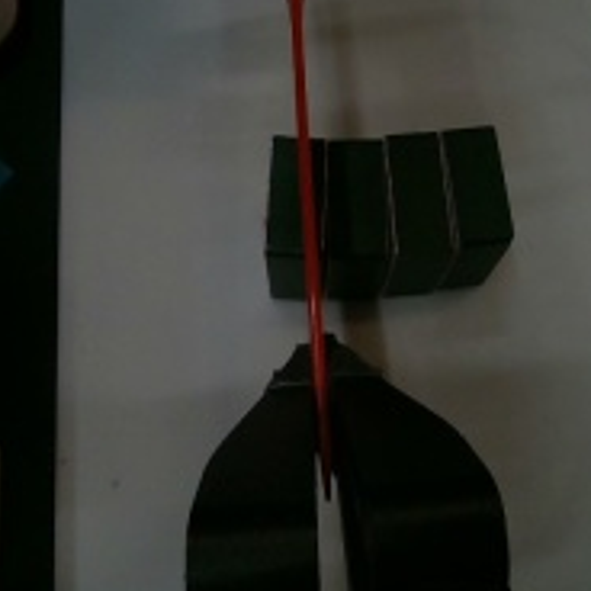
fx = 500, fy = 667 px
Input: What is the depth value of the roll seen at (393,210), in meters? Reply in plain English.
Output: In camera coordinates, the roll seen at (393,210) has a depth of 0.153 m.
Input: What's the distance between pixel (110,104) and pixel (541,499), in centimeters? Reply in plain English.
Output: Pixel (541,499) lies at a distance from pixel (110,104) of about 19.8 cm.
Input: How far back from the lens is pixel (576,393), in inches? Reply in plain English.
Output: Pixel (576,393) has a depth from the camera of 6.6 in.
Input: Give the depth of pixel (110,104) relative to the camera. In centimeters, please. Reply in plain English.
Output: The depth of pixel (110,104) is 20.5 cm.
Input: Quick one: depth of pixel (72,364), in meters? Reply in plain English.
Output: The distance from the camera to pixel (72,364) is 0.180 m.
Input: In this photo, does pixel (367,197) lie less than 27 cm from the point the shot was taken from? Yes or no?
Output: Yes
